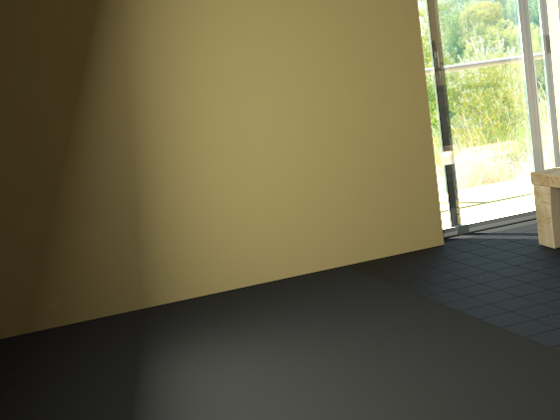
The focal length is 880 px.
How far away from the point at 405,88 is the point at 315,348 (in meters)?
1.94

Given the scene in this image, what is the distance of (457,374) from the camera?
3.11 meters

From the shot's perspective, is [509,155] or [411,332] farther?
[509,155]

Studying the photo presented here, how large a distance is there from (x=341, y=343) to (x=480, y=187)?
2.15 meters

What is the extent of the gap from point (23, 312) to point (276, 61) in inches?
71.6

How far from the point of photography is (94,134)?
438cm

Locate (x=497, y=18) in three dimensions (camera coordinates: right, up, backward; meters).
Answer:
(1.32, 1.16, -5.31)

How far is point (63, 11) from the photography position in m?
4.27

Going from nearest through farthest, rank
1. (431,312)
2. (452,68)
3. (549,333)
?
(549,333) < (431,312) < (452,68)

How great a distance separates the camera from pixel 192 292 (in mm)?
4649

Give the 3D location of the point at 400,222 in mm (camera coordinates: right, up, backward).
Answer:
(684, -69, -5031)

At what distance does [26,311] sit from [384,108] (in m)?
2.19

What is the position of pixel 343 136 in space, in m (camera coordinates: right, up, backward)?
(0.35, 0.40, -4.85)

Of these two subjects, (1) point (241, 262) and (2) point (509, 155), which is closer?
(1) point (241, 262)

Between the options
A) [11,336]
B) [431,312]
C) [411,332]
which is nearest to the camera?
[411,332]

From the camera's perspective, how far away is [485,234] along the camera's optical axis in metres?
5.27

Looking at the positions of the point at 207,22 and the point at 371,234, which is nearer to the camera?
the point at 207,22

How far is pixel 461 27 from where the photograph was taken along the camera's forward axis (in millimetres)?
5232

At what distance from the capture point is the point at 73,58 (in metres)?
4.31

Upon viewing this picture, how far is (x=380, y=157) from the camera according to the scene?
16.2 ft

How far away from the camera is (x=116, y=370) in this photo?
3626 mm

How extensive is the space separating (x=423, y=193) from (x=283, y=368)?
1979mm

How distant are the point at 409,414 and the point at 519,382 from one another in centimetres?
42
